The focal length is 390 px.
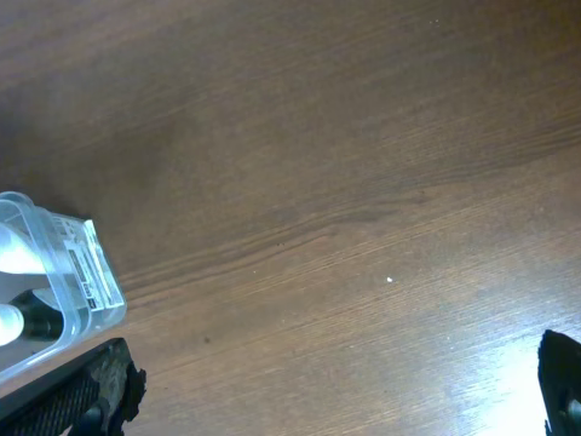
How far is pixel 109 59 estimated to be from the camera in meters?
0.441

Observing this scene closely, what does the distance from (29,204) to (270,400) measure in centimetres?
27.2

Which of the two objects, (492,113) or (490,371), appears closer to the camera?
(490,371)

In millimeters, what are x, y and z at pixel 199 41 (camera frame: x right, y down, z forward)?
(-98, -190, 430)

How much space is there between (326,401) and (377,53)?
354 millimetres

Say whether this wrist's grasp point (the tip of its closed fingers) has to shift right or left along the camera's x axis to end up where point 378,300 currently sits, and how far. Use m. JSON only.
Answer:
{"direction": "right", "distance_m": 0.079}

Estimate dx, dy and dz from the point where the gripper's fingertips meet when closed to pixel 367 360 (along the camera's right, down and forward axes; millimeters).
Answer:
(68, 102, 279)

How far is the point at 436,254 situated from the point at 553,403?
0.308m

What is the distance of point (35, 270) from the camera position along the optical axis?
0.338 m

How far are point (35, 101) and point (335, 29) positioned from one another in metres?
0.335

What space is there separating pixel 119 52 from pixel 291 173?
23.5cm

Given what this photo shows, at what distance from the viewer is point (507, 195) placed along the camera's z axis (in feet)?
1.222

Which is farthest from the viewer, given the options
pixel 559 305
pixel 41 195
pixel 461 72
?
pixel 41 195

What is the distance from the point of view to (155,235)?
1.353 ft

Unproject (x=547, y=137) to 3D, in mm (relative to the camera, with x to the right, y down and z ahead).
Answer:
(258, -81, 373)

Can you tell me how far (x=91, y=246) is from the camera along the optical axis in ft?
1.303

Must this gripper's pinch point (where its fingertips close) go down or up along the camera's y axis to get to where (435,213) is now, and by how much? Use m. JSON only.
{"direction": "up", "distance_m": 0.039}

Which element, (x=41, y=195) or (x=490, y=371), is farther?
(x=41, y=195)

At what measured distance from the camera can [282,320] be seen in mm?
387

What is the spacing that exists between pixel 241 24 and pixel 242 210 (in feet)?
0.662

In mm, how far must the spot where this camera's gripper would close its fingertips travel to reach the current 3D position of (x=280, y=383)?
313

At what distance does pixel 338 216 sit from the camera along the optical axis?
39.1 centimetres

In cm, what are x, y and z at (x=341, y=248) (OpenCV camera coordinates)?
(5.2, 3.1, 38.7)

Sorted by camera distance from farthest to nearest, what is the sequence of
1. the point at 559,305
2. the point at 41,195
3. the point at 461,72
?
the point at 41,195 > the point at 461,72 > the point at 559,305

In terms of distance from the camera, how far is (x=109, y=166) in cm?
42.7

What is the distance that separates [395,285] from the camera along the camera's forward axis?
377mm
